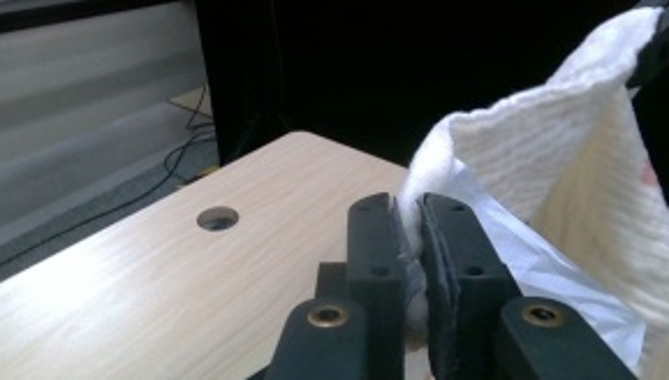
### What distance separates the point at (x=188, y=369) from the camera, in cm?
I'd estimate 42.4 cm.

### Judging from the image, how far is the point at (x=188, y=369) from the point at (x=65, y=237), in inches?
About 56.2 in apart.

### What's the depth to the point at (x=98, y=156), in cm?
Close to 191.0 cm.

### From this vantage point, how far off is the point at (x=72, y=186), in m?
The camera is 1.792 m from the point at (x=72, y=186).

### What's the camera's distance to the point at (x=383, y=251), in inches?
It's 3.4 in away.

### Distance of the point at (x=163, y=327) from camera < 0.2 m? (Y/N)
N

